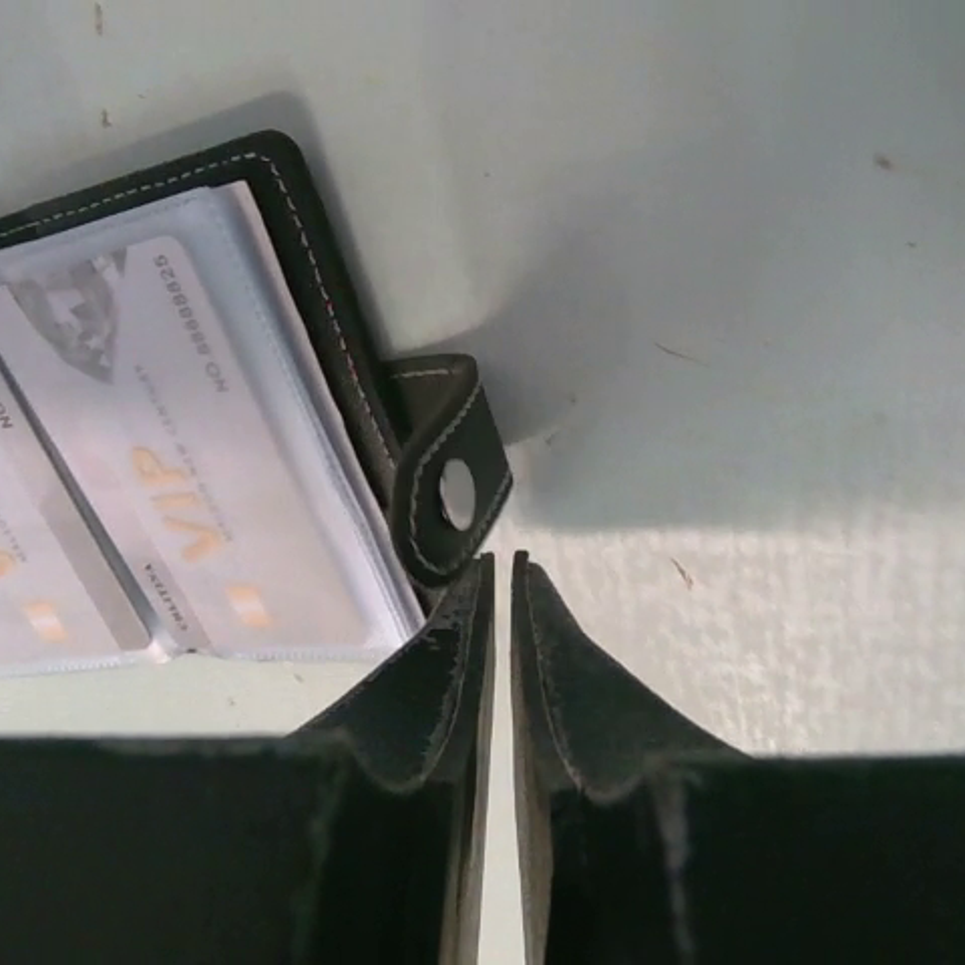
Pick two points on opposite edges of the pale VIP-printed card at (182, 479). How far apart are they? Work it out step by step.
Physical size ≈ 8.5 cm
Endpoints: (72, 265), (272, 653)
Size in pixels = √((272 - 72)² + (653 - 265)²) = 437 px
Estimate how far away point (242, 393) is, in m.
0.149
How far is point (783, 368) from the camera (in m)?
0.130
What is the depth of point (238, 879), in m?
0.030
